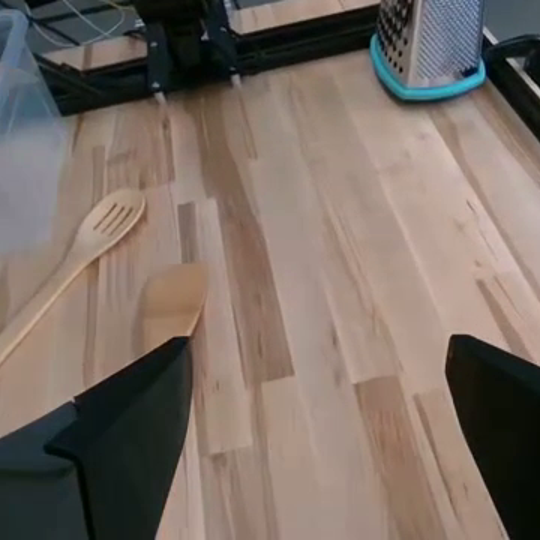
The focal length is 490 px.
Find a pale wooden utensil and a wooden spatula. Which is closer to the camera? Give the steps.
Pale wooden utensil: at (111, 218), depth: about 54.4 cm
Wooden spatula: at (174, 290), depth: about 47.9 cm
Depths: 47.9 < 54.4
Answer: wooden spatula
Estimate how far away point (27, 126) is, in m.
0.532
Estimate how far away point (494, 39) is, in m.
0.623
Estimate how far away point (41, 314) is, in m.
0.480
